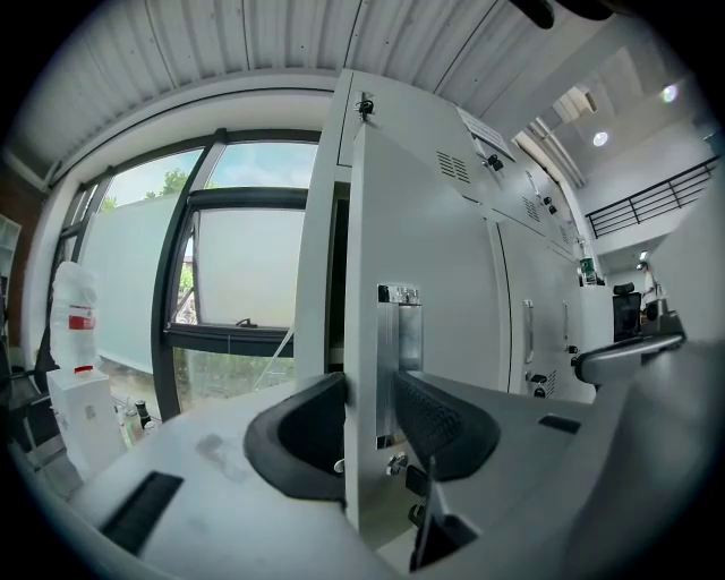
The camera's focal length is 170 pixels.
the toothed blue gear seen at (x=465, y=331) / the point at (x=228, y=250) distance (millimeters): not in this picture
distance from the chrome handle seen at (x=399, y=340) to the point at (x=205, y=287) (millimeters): 1231
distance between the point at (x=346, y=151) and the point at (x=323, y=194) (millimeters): 89
